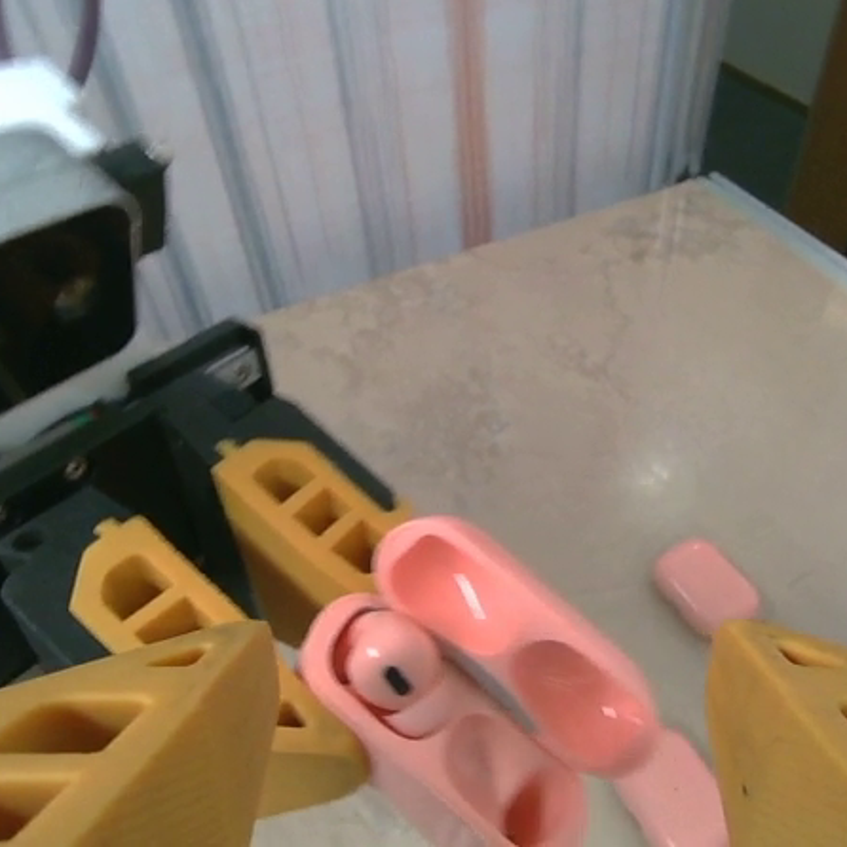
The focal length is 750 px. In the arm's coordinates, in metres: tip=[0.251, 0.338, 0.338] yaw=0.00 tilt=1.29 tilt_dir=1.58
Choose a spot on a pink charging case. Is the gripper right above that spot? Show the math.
Pink charging case: at (473, 781)
Where the gripper would land: (497, 801)
Offset right in the image ≈ -0.004 m
Offset up in the image ≈ 0.003 m
Image right, in the arm's axes = (cos(yaw), sin(yaw)) = (cos(0.00), sin(0.00)) = (1.000, 0.000)
Image up, in the arm's axes = (-sin(yaw), cos(yaw)) = (0.000, 1.000)
Move = offset right × image right + offset up × image up = -0.004 × (1.000, 0.000) + 0.003 × (0.000, 1.000) = (-0.004, 0.003) m
New position = tip + move = (0.251, 0.338) + (-0.004, 0.003) = (0.247, 0.341) m
Distance to move = √((-0.004)² + 0.003²) = 0.005 m
Lined up (within 0.02 m)? 0.005 < 0.02, so yes
